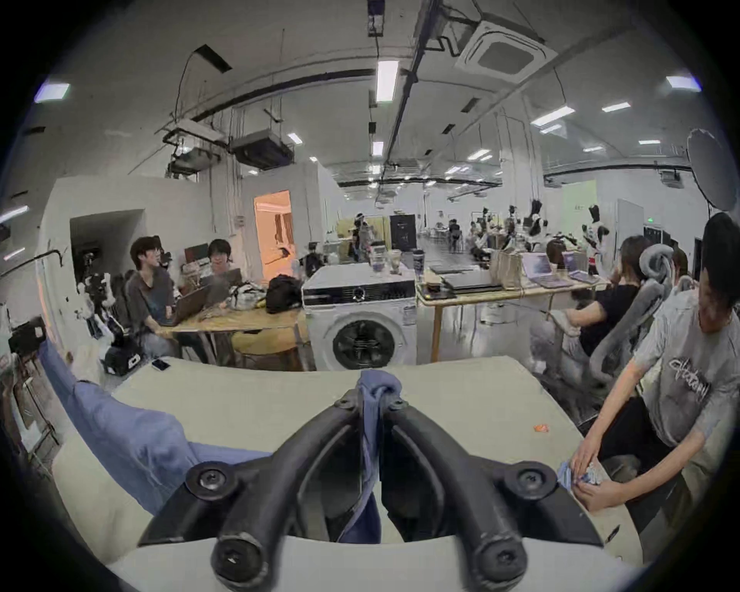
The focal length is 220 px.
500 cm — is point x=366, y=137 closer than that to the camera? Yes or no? No
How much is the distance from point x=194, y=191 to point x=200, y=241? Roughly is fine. Approx. 138 cm
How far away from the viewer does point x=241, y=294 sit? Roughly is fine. Approx. 112 cm
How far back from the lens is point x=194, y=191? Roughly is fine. Approx. 405 cm
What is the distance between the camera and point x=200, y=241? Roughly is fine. Approx. 443 cm
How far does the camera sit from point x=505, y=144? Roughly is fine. Approx. 438 cm
